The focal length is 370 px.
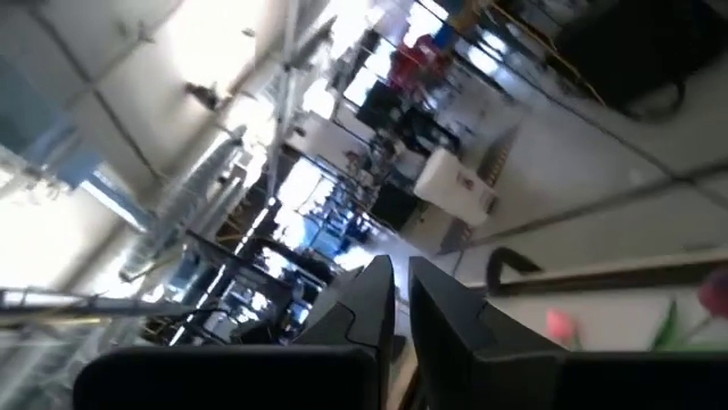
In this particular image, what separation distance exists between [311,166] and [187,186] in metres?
1.528

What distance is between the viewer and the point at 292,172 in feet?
15.906

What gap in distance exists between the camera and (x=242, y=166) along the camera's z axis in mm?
4767

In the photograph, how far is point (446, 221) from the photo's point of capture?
3505 mm

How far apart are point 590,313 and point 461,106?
167.12 inches

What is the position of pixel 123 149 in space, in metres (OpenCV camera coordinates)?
(-2.321, -0.540, 3.518)

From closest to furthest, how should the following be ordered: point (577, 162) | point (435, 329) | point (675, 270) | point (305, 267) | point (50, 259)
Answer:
point (435, 329) → point (675, 270) → point (305, 267) → point (577, 162) → point (50, 259)

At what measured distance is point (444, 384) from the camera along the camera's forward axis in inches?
3.11

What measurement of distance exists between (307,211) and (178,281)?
177.7 cm

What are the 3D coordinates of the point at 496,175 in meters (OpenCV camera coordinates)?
(1.120, -0.263, 3.209)

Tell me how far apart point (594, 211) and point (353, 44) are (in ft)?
11.804

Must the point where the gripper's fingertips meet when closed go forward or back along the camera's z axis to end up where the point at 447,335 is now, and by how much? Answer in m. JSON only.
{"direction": "back", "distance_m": 0.034}

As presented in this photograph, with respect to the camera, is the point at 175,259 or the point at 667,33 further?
the point at 175,259

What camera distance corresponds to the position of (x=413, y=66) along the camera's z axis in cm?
431.7

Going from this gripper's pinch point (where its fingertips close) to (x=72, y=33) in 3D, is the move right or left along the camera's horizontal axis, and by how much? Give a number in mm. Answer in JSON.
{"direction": "left", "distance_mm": 1982}

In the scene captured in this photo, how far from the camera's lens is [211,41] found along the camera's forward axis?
12.203 ft

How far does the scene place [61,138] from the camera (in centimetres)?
266.3

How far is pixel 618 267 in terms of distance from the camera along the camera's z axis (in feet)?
1.500

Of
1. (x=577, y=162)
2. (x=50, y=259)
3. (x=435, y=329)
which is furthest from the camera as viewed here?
(x=50, y=259)

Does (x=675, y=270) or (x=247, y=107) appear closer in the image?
(x=675, y=270)

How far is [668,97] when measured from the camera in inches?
72.91

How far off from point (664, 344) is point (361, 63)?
15.013 ft

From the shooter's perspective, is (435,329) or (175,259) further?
(175,259)

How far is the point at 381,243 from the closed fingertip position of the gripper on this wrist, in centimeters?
480.4

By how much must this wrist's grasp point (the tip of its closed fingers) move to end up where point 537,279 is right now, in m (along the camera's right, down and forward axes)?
(0.258, 0.096, 0.474)

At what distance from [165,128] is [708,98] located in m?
4.296

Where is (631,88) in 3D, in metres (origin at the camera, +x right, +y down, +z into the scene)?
(1.426, -0.635, 1.982)
